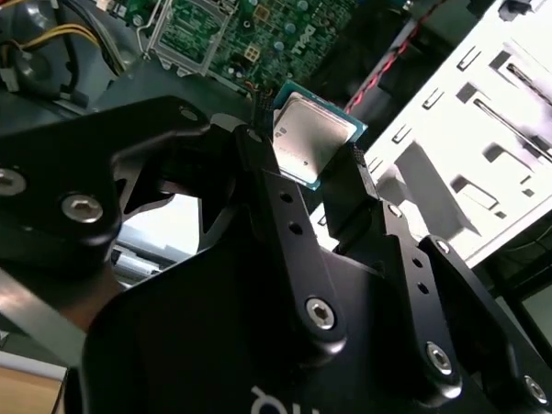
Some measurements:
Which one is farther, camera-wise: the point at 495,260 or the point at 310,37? point at 495,260
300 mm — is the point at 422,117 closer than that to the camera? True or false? True.
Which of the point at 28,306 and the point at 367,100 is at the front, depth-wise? point at 28,306
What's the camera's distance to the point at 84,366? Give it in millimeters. 54
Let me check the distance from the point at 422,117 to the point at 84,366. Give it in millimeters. 176
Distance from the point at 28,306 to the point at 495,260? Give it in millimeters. 1947
